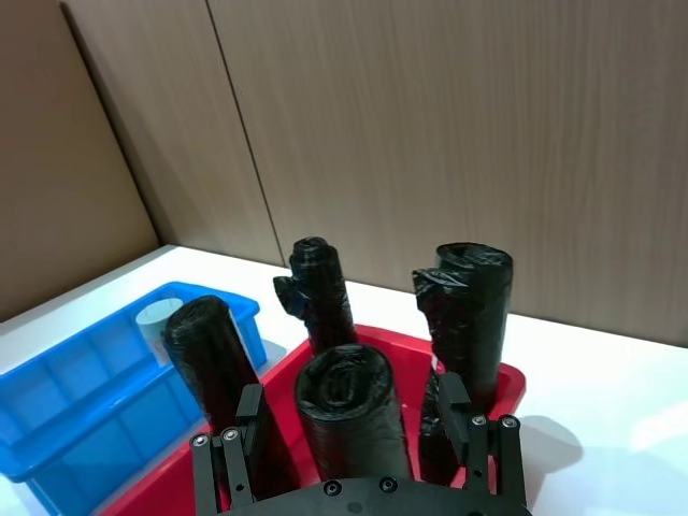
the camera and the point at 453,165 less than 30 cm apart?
No

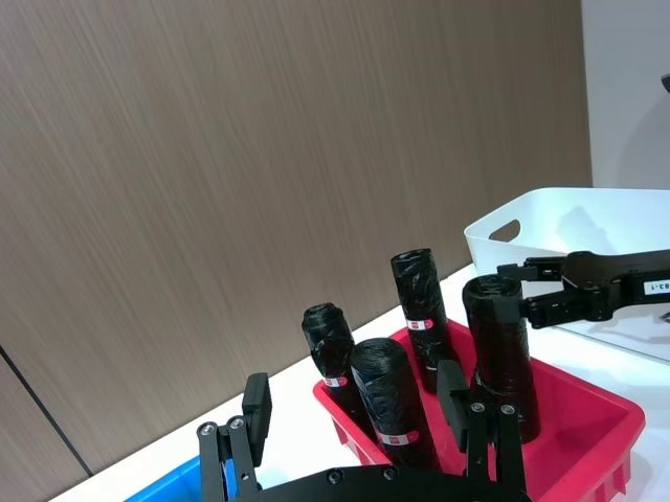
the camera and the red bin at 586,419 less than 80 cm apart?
Yes

